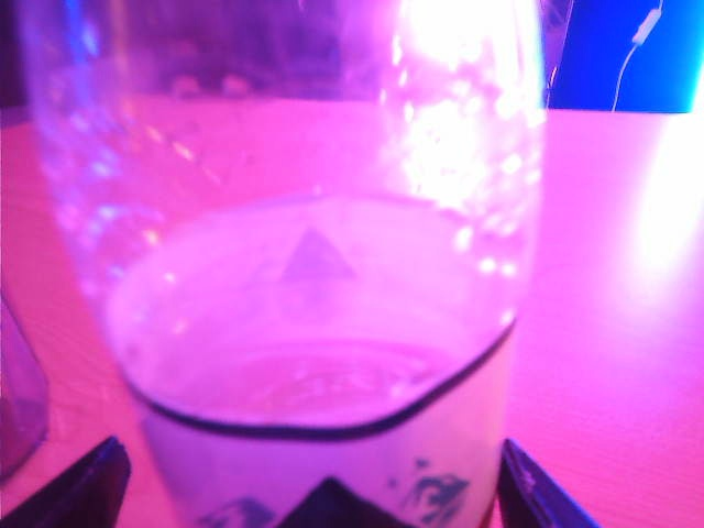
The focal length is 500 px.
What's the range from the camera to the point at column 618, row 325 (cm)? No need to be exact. 27 centimetres
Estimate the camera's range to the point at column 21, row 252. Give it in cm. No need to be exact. 38 centimetres
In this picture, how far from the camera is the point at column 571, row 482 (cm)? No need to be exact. 19 centimetres
